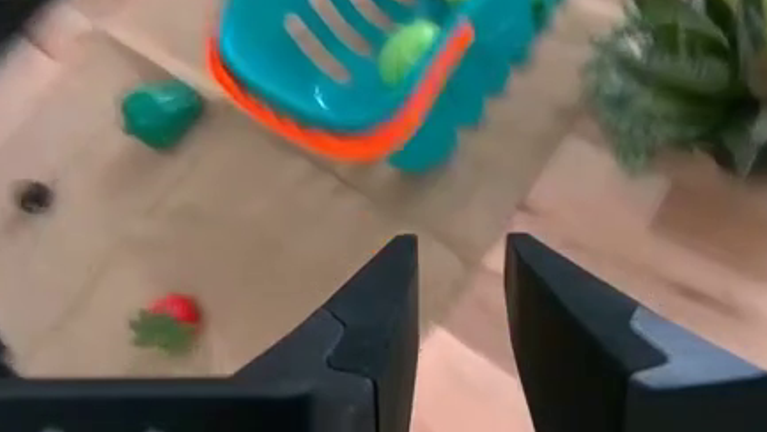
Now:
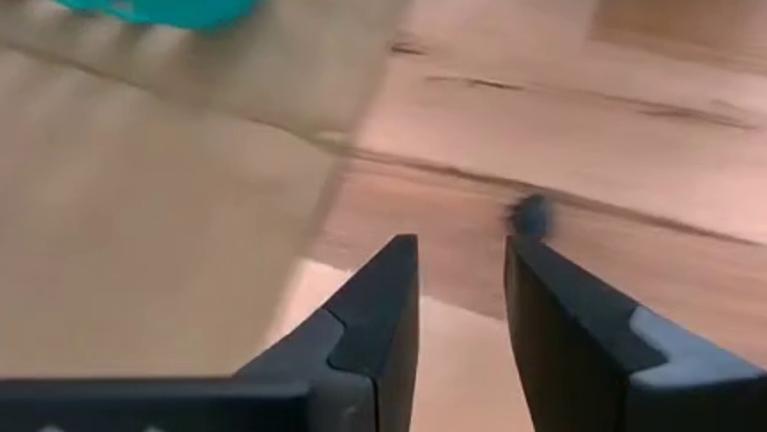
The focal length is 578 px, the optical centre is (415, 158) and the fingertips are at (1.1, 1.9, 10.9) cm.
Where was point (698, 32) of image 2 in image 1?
[726, 241]
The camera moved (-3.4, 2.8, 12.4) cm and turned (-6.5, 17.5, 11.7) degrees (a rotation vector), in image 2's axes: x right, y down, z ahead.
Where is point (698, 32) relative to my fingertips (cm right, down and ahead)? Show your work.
Match in image 1: (726, 241)
Lens distortion: small
Corrected for the turn = (726, 241) rotated by (6.5, -17.5, -11.7) degrees = (528, 129)
Disparity in x = 528 - 698 = -170 px
Pixels from centre = 528 - 415 = 113 px
Depth = (focal length * move right - pixels from centre * move ahead) / disparity = (578 * (-3.4) - 113 * 12.4) / (-170) = (-1965.2 - 1401.2) / (-170) = -3366.4 / (-170) = 19.8 cm
Right of the camera = (x - centre x) * depth / focal length = (698 - 415) * 19.8 / 578 = 9.7 cm
Down from the camera = (y - centre y) * depth / focal length = (32 - 158) * 19.8 / 578 = -4.3 cm
From the fingertips = (right, down, depth) - fingertips = (9.7, -4.3, 19.8) - (1.1, 1.9, 10.9) = (8.6, -6.2, 8.9) cm
Between the fingers? no
